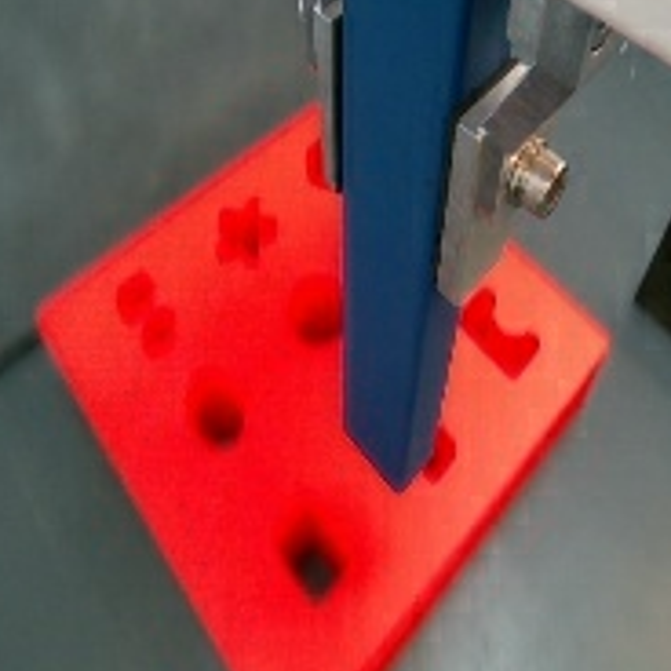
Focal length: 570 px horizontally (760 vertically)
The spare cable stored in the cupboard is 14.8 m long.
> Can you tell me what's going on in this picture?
Metal gripper fingers are holding a long blue piece above a red block. The block has holes of several shapes in its top, including a star-like one, and it sits on a dark grey surface.
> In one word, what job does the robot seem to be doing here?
Insertion
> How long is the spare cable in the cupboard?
The spare cable in the cupboard is 14.8 m long.
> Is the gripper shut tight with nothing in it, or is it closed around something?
It looks closed around a long blue piece held between its metal fingers.
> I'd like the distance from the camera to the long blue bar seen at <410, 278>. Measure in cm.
14.6 cm
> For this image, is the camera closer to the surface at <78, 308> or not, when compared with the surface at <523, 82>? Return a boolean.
false
